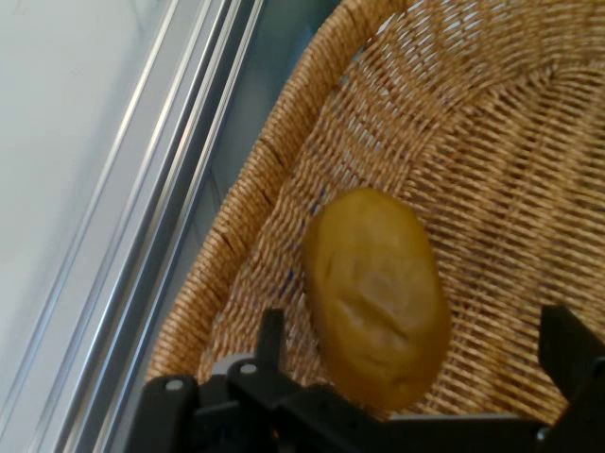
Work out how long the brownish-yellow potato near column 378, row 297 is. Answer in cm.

8.9 centimeters

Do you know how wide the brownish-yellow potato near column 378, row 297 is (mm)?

55 millimeters

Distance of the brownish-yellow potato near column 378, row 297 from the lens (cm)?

21.6 centimeters

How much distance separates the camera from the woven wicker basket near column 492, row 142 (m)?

0.282 meters

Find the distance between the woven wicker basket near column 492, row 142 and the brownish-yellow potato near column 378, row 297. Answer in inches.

4.5 inches

